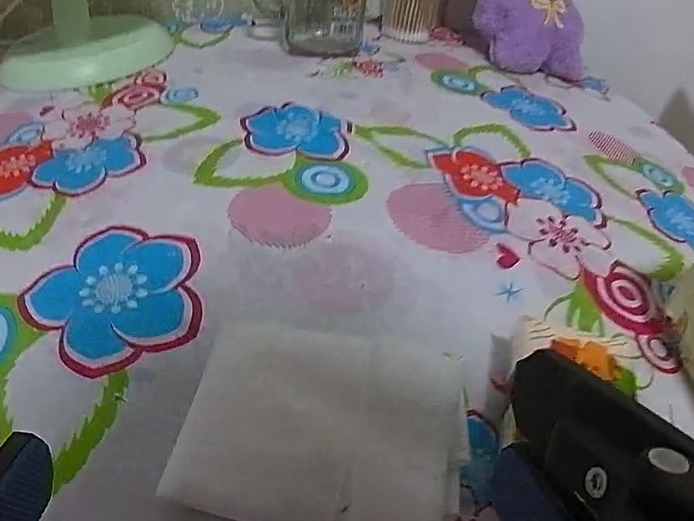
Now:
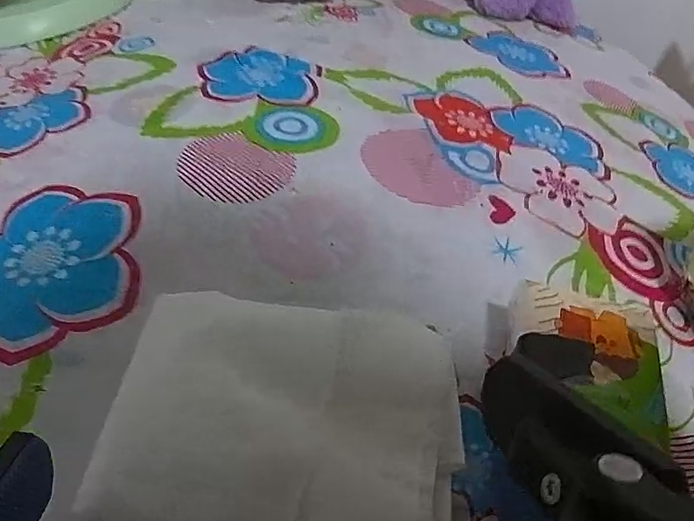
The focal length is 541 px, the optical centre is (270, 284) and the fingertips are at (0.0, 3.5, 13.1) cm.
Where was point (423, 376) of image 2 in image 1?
[438, 392]
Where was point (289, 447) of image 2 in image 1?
[332, 445]
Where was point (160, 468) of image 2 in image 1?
[227, 462]
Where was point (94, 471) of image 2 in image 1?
[173, 465]
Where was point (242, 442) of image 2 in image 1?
[294, 441]
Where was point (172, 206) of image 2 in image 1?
[225, 248]
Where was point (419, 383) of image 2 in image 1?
[435, 398]
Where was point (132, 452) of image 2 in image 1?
[204, 449]
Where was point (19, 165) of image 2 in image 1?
[84, 205]
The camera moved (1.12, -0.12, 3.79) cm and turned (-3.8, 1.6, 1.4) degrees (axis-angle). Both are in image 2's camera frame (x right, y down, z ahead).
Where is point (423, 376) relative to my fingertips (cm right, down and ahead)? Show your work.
In image 1: (438, 392)
Lens distortion: too large to triangulate
Depth by eye ≈ 12.9 cm
Right of the camera ≈ 3.8 cm
Down from the camera ≈ 2.3 cm
Offset = (right, down, depth) - fingertips = (3.8, 2.3, 12.9) - (0.0, 3.5, 13.1) = (3.8, -1.2, -0.2) cm
Between the fingers? maybe
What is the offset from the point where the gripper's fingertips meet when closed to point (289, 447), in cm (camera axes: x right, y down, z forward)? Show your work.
In image 1: (332, 445)
Lens distortion: small
Corrected for the turn = (332, 445) rotated by (3.8, -1.6, -1.4) degrees = (319, 405)
Shift in y = 405 - 447 = -42 px
Pixels from centre = 405 - 284 = 121 px
Depth = (focal length * move down - pixels from centre * move ahead) / shift = (541 * (-0.12) - 121 * 3.79) / (-42) = (-64.92 - 458.59) / (-42) = -523.51 / (-42) = 12.5 cm
Right of the camera = (x - centre x) * depth / focal length = (289 - 270) * 12.5 / 541 = 0.4 cm
Down from the camera = (y - centre y) * depth / focal length = (447 - 284) * 12.5 / 541 = 3.8 cm
Offset = (right, down, depth) - fingertips = (0.4, 3.8, 12.5) - (0.0, 3.5, 13.1) = (0.4, 0.3, -0.6) cm
Between the fingers? yes
